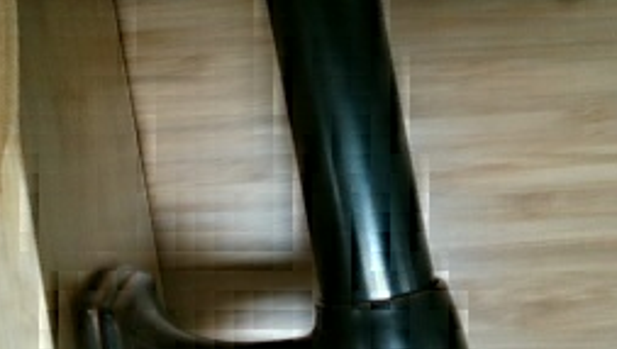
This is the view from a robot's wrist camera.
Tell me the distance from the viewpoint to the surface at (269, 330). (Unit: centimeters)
The camera is 21.1 centimeters from the surface at (269, 330).
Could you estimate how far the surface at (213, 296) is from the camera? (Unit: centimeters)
It's about 21.0 centimeters away.
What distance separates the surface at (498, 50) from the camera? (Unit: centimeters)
Maybe 21.3 centimeters.
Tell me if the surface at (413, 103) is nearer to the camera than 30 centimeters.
yep
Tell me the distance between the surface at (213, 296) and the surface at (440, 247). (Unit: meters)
Around 0.065 meters, point to point.
